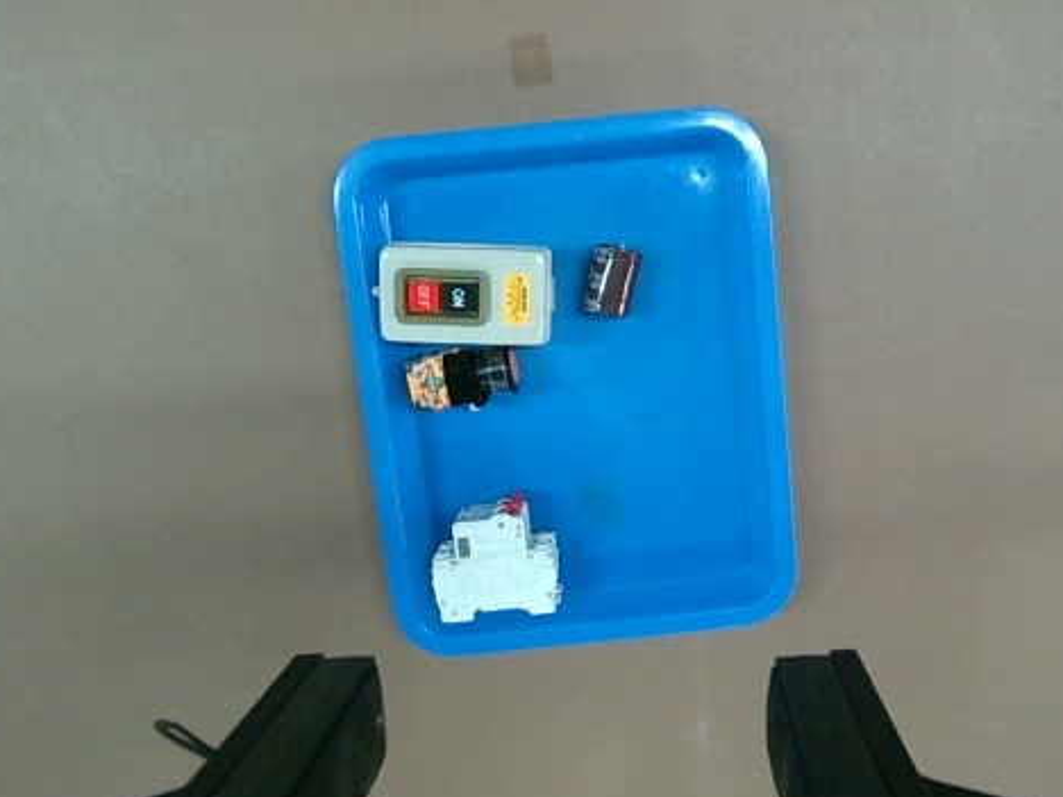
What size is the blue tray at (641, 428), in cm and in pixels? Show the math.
Physical size ≈ 32.6 cm
Opposite edges: (545, 125), (596, 638)
Size in the image = sqrt((596 - 545)^2 + (638 - 125)^2) = 516 px
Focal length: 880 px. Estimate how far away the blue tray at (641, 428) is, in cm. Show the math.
Distance = focal length * physical size / size in the image = 880 * 32.6 / 516 = 55.6 cm
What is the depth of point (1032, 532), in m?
0.605
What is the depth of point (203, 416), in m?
0.575
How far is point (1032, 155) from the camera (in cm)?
56.4
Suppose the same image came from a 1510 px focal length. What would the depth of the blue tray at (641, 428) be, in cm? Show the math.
Distance = focal length * physical size / size in the image = 1510 * 32.6 / 516 = 95.4 cm
